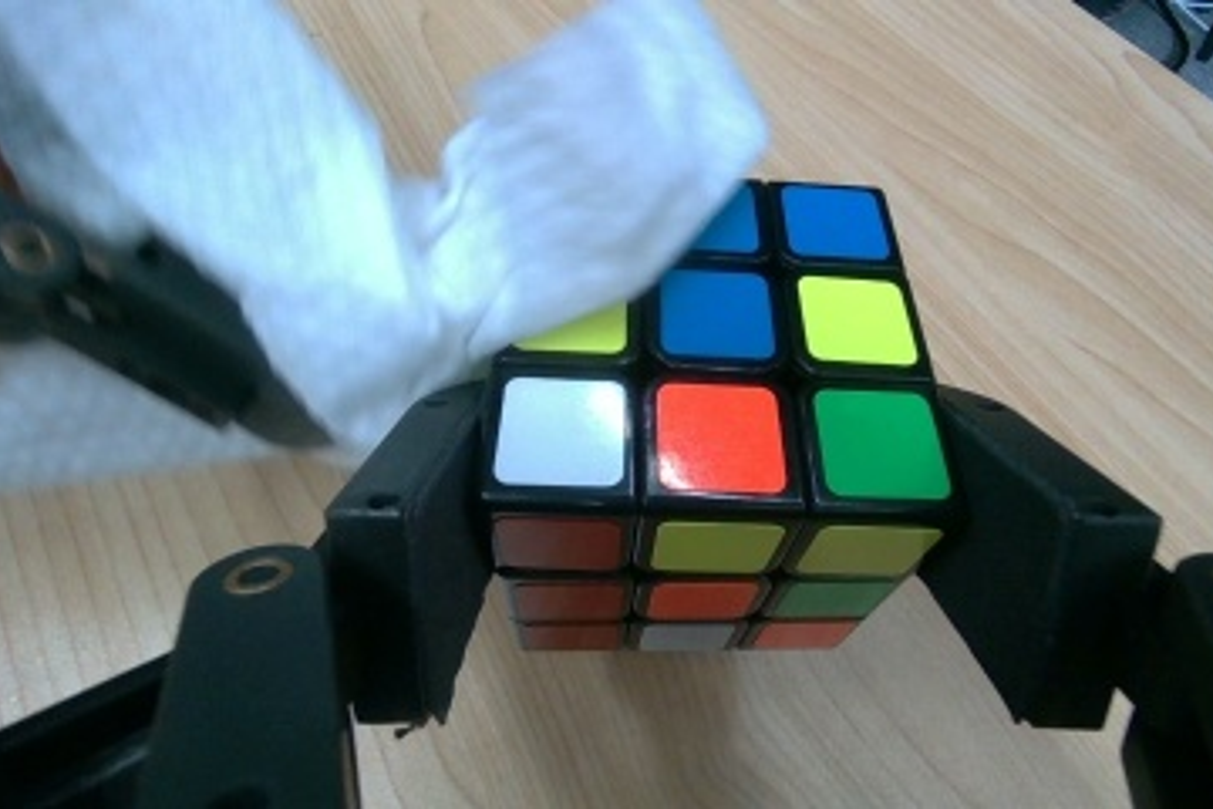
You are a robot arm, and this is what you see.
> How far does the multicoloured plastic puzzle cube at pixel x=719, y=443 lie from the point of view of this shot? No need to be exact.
around 3 inches
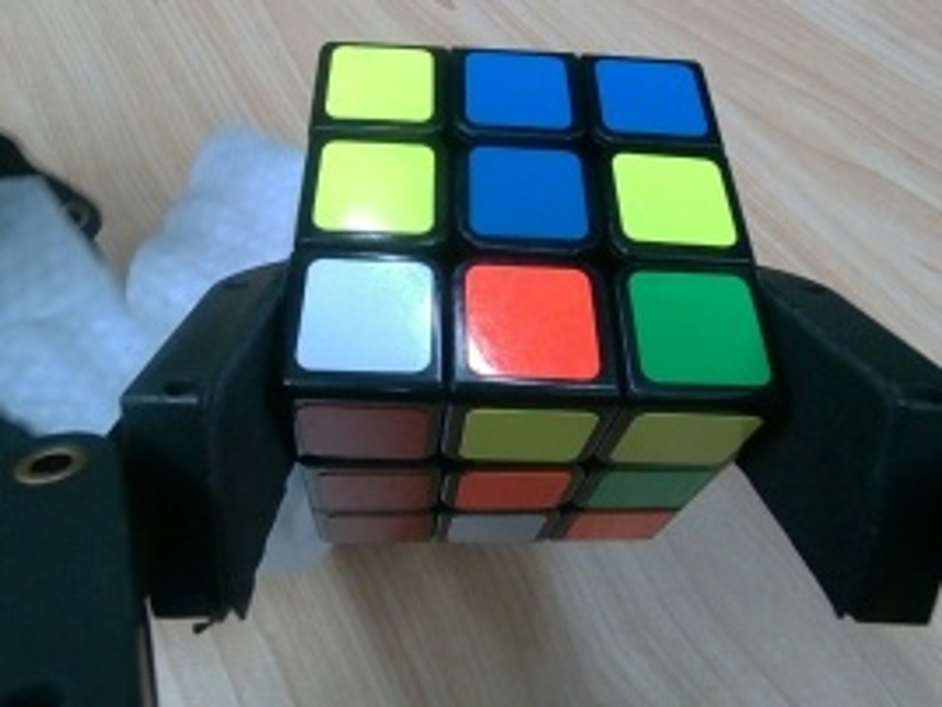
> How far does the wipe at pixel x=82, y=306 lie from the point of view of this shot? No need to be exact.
around 5 inches
